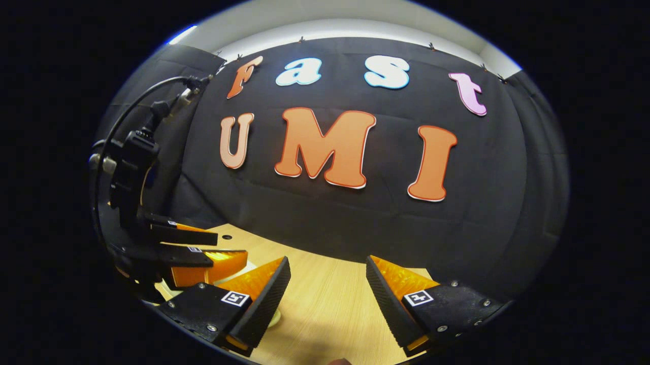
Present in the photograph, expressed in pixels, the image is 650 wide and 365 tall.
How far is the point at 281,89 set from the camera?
0.60 metres

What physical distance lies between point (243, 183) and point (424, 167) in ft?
2.52

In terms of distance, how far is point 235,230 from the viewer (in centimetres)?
74.8

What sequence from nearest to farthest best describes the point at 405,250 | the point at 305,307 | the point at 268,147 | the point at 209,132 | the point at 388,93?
the point at 305,307 → the point at 388,93 → the point at 405,250 → the point at 268,147 → the point at 209,132

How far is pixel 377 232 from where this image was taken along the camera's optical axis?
57.3cm

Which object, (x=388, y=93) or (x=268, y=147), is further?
(x=268, y=147)

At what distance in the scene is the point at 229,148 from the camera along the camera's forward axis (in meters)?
0.70

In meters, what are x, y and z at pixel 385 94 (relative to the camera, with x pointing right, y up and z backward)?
(0.213, 0.395, -0.494)

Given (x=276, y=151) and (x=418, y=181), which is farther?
(x=276, y=151)

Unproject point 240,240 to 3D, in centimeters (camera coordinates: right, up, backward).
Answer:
(-42.0, -29.0, -66.1)

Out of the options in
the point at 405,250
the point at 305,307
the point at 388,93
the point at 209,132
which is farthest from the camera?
the point at 209,132

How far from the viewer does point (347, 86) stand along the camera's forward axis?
526 mm

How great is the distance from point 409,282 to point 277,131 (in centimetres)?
69.0

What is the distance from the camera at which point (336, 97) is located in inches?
21.38

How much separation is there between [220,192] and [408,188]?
905mm

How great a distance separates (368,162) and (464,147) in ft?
1.30

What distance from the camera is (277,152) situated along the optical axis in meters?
0.63

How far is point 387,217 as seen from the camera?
55.5 centimetres

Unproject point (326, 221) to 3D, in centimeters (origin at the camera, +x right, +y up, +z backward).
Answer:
(-0.8, -15.0, -61.9)

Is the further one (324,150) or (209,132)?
(209,132)

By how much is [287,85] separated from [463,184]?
87.1 centimetres

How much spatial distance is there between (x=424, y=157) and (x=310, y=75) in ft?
1.99

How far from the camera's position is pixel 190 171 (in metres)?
0.82
